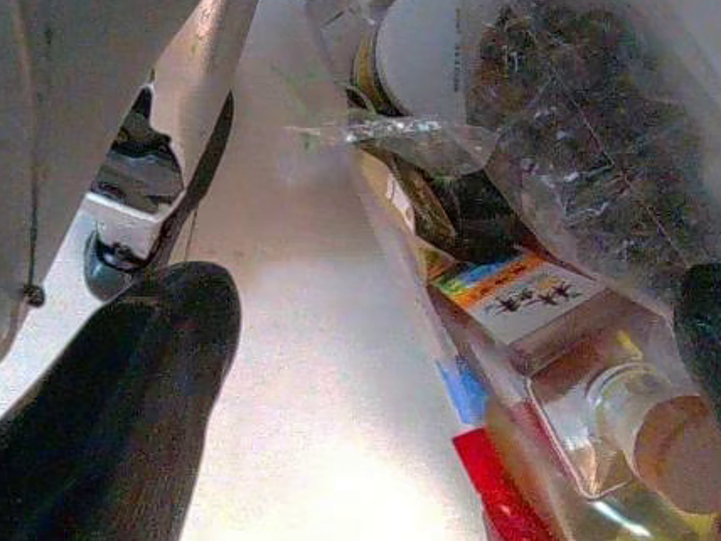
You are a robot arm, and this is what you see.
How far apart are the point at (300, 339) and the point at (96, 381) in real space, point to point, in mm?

515 millimetres

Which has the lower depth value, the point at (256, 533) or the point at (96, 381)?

the point at (96, 381)

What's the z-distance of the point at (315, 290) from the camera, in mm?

592 millimetres

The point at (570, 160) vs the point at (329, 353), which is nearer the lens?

the point at (570, 160)

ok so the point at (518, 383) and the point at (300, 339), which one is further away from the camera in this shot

the point at (300, 339)

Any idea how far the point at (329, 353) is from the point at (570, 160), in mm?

331 millimetres

